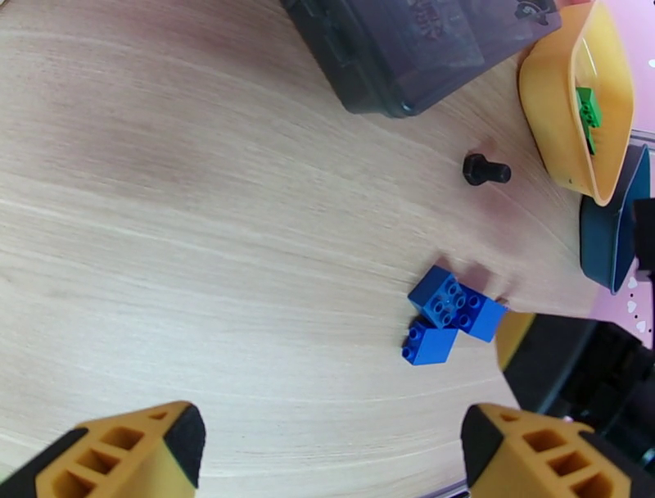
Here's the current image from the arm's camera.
Q1. distance from camera to the spot at pixel (415, 232)?
A1. 8.9 inches.

Q2. The spot at pixel (496, 147) is how far from the camera?
A2. 9.5 inches.

Q3. How far is it from the green lego at pixel (587, 111) over to the spot at pixel (280, 337)?
A3. 14.8 inches.

Q4. What is the distance between the camera and the green lego at pixel (587, 111)?
A4. 10.3 inches.

Q5. Could you work out the distance between the spot at pixel (420, 368) and the spot at pixel (366, 150)?
A5. 7.2 inches.

Q6. What is the depth value of the spot at pixel (562, 197)?
A6. 12.2 inches.

